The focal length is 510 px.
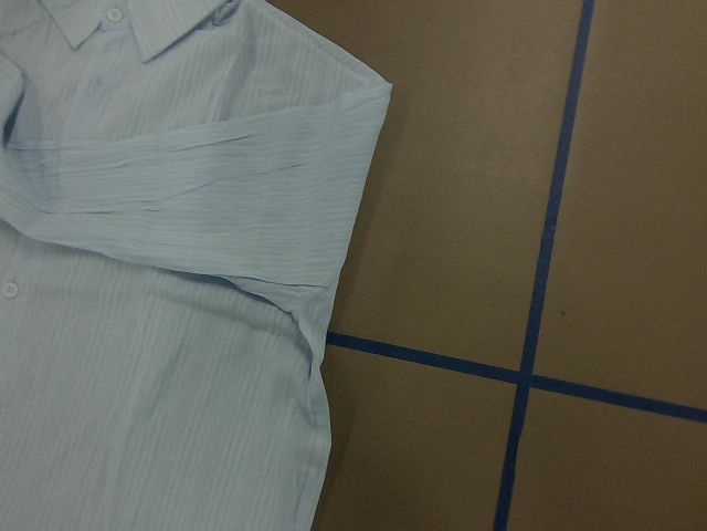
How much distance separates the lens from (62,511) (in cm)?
38.7

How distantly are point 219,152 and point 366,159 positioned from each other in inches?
4.92

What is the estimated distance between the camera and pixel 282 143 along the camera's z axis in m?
0.432

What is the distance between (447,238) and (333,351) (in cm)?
13.0

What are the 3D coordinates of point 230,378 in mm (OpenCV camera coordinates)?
(-97, 90, 400)

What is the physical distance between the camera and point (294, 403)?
395 mm

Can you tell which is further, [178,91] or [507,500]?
[178,91]

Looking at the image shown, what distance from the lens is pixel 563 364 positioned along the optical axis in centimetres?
39.8

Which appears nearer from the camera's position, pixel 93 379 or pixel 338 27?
pixel 93 379

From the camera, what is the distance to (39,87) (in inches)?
17.67

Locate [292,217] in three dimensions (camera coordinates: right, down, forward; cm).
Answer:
(-5.2, -3.8, 42.0)

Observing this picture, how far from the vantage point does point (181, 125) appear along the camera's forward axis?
439 millimetres

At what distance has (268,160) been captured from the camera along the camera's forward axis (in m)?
0.430

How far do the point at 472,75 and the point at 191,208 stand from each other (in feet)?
0.865

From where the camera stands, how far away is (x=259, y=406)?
396mm

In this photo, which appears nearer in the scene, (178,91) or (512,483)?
(512,483)

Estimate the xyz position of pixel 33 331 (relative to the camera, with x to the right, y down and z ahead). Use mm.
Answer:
(-258, 54, 409)

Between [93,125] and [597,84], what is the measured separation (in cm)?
43.4

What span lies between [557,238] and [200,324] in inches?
11.63

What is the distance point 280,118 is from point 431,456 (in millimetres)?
300

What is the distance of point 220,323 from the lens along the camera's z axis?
1.335ft
